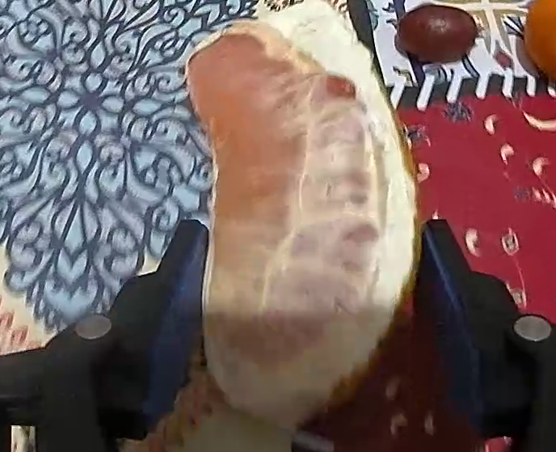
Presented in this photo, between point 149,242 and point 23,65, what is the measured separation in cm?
7.1

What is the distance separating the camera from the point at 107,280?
0.123 meters

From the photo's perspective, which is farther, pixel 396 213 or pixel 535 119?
pixel 535 119

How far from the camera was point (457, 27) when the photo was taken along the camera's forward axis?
0.145 m

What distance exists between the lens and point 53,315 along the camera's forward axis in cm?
11.7

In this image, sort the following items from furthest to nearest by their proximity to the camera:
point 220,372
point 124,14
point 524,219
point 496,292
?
point 124,14
point 524,219
point 220,372
point 496,292

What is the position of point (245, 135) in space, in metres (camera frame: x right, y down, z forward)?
(-0.008, -0.023, 0.124)

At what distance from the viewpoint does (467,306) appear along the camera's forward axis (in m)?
0.086

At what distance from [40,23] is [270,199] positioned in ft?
0.327

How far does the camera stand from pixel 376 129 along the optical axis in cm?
11.5

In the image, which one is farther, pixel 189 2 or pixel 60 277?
pixel 189 2

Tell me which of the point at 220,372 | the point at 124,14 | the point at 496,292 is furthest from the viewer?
the point at 124,14

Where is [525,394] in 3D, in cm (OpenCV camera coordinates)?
(3.7, 2.8, 6.8)

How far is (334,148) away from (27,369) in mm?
81

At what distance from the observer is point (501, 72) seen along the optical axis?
151 mm

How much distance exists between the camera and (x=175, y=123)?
0.463 ft

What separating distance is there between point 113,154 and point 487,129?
0.112m

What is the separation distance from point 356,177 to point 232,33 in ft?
0.212

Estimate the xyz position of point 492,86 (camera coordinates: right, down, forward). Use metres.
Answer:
(0.071, -0.044, 0.148)

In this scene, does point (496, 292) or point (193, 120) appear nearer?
point (496, 292)

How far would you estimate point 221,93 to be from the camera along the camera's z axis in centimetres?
13.4

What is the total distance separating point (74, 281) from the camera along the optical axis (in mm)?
122

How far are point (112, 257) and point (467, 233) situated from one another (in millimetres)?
94
